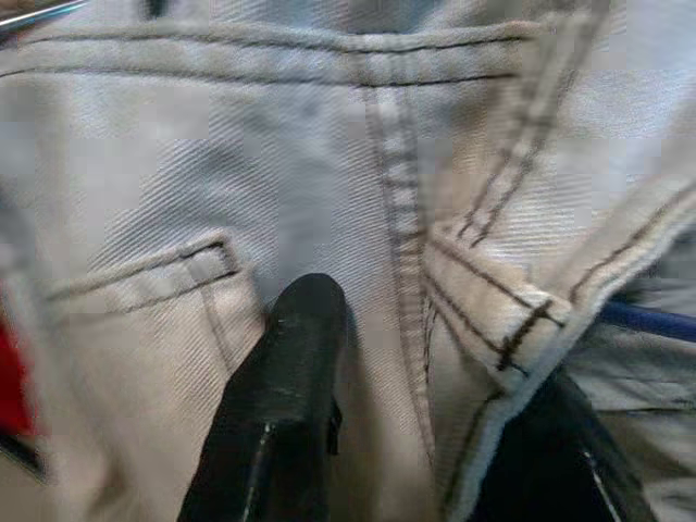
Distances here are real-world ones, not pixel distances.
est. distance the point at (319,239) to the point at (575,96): 5.7 centimetres
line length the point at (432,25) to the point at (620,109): 3.7 centimetres
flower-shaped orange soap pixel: Not in the image
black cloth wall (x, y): Black cloth wall not visible
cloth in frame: Yes
